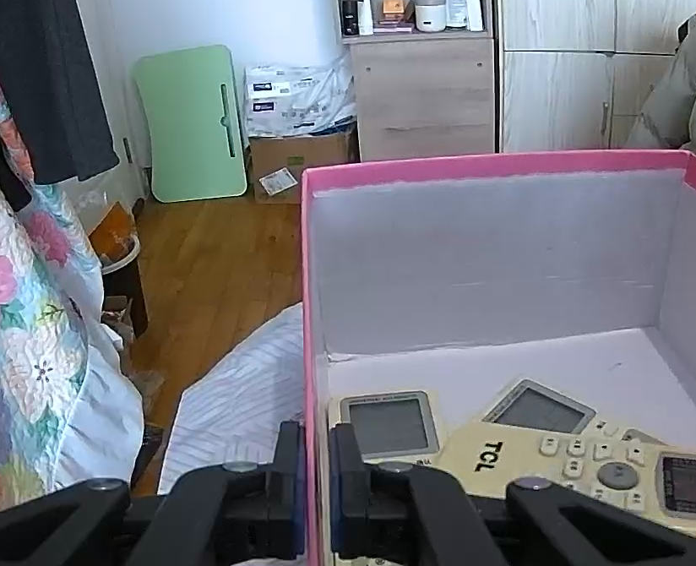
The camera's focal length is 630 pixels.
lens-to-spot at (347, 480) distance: 0.10 m
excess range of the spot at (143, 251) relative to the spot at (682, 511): 1.90 m
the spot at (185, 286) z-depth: 1.86 m
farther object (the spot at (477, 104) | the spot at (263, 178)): the spot at (263, 178)
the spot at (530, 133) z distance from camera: 1.98 m
